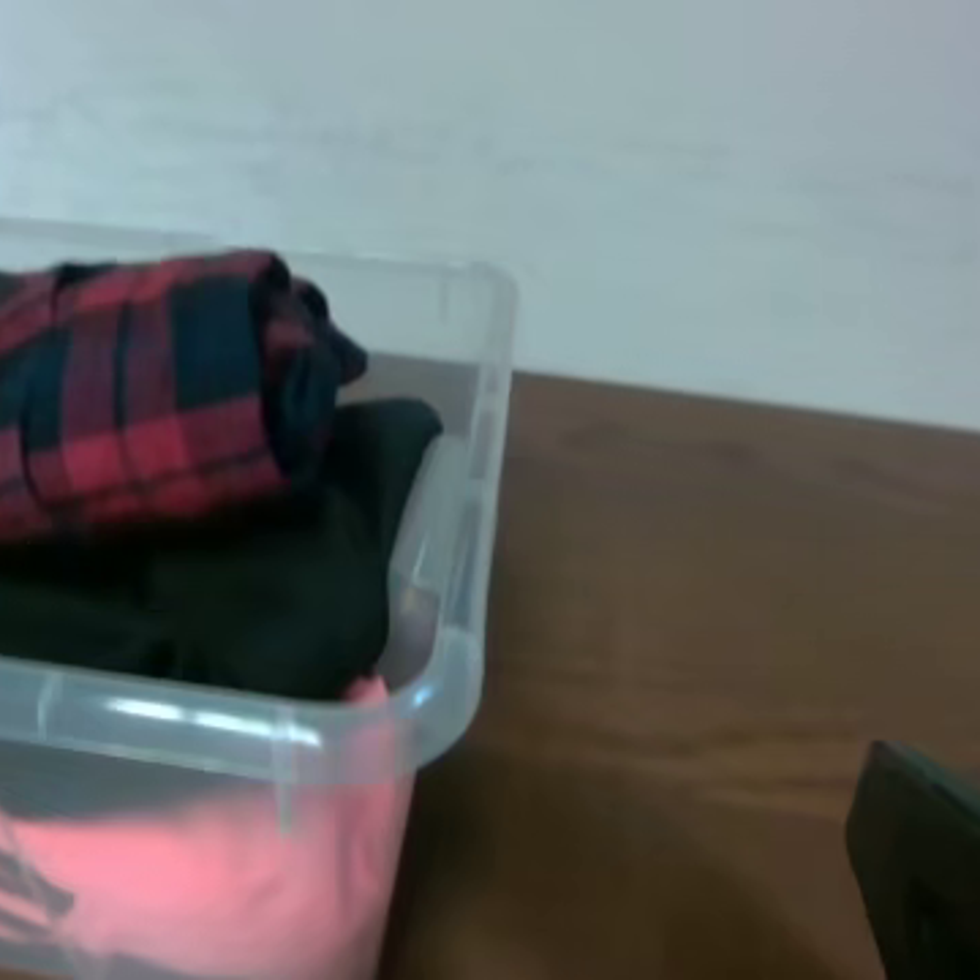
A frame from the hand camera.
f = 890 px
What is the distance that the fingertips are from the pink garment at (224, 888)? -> 122 millimetres.
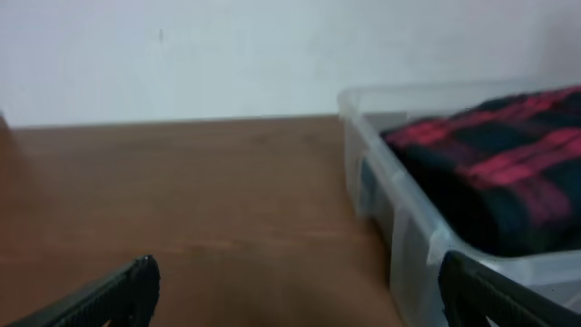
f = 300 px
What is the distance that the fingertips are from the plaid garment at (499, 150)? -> 217 millimetres.
